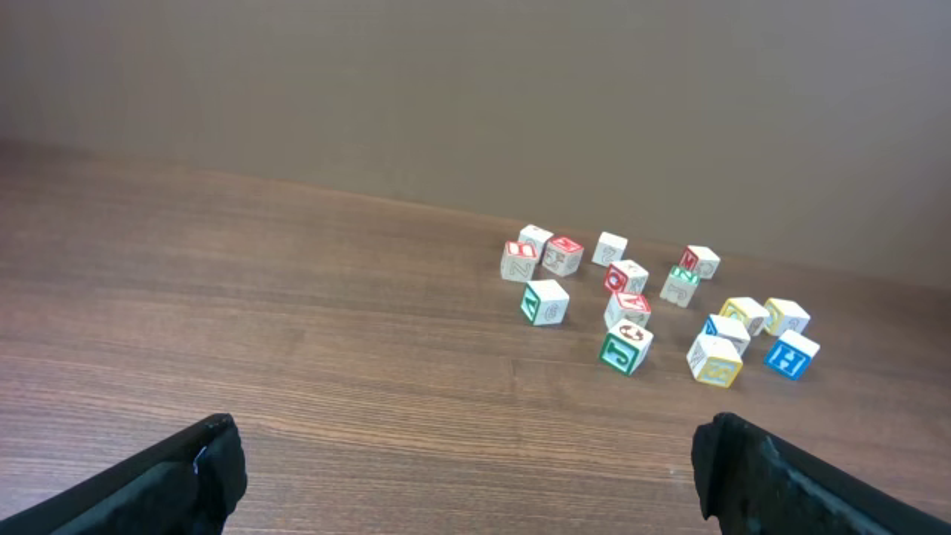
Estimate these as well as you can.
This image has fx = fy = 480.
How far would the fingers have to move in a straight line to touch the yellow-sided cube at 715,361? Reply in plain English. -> Around 354 mm, I'd say.
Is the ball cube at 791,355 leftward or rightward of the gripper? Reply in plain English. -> Looks like right.
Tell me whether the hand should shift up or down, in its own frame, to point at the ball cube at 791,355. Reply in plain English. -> For pointing at the ball cube at 791,355, the required vertical shift in the end effector's frame is down.
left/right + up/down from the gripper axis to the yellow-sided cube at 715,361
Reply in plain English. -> It's 193 mm to the right and 166 mm down in the gripper's frame.
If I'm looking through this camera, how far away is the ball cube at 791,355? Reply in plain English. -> Roughly 424 mm from the viewpoint.
